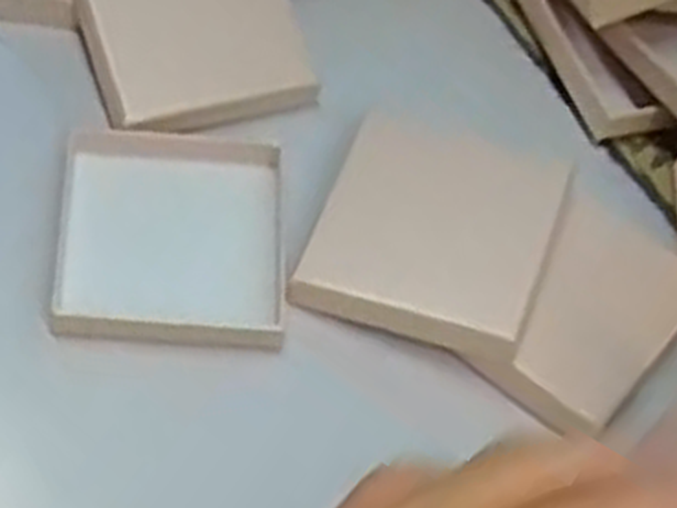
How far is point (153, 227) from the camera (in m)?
0.399
